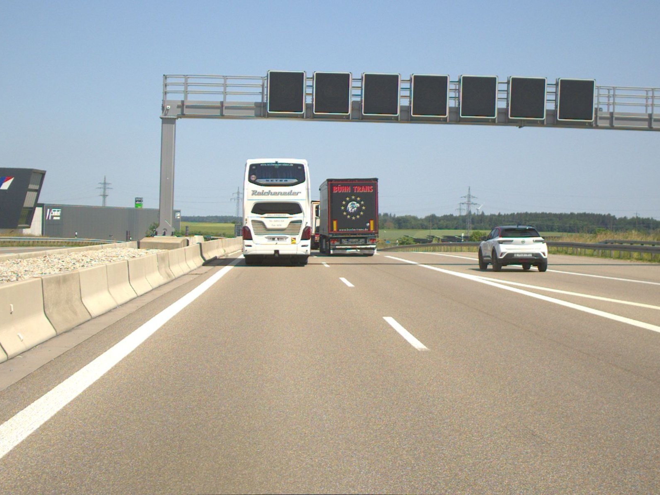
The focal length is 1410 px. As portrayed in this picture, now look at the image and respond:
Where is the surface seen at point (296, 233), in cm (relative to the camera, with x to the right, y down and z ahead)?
(-121, -49, 5096)

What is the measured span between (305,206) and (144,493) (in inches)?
1709

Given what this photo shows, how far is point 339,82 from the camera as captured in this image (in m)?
54.0

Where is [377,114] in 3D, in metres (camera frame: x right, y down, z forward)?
(1.82, -5.05, 53.99)

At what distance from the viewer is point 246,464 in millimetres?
8895

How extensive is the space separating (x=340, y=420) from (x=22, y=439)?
250cm

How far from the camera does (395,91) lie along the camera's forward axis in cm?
5399

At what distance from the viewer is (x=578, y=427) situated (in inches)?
418

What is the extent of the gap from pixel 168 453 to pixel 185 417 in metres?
1.72

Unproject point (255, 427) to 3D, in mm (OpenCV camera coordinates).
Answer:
(-552, 1327, 10507)

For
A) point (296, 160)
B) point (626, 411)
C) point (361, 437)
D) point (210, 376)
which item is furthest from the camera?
point (296, 160)

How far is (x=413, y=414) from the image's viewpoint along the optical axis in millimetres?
11242

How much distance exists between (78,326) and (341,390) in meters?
8.10

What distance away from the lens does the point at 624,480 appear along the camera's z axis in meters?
8.45

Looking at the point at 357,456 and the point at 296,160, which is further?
the point at 296,160

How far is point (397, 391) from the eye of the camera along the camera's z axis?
12771 millimetres

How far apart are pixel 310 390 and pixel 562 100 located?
42349 millimetres

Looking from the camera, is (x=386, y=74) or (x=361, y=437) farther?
(x=386, y=74)

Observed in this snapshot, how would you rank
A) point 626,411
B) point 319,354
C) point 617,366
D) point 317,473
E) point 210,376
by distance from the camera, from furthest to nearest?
1. point 319,354
2. point 617,366
3. point 210,376
4. point 626,411
5. point 317,473

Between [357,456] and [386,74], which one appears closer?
[357,456]

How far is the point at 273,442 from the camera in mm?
9805

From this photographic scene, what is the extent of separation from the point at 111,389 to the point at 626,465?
17.8 ft

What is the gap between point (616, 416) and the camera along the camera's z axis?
1127 cm
